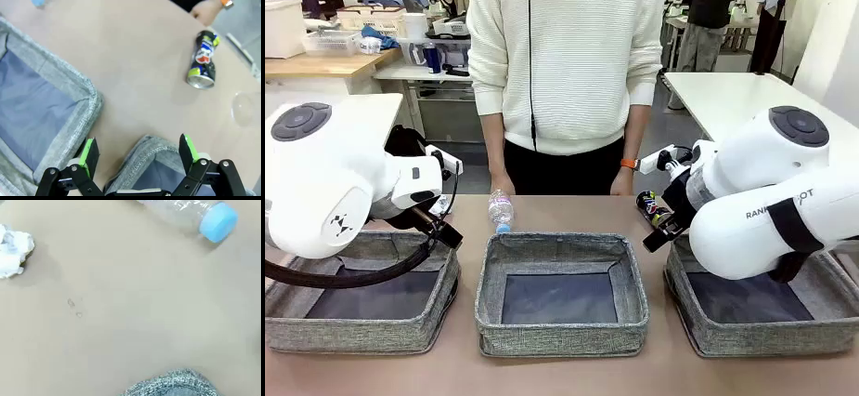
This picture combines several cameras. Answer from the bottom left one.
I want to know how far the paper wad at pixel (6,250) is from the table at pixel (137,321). 15.1cm
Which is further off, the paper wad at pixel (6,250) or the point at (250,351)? the paper wad at pixel (6,250)
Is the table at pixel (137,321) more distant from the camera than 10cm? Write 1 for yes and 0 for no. 1
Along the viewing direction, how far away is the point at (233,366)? 22.2cm
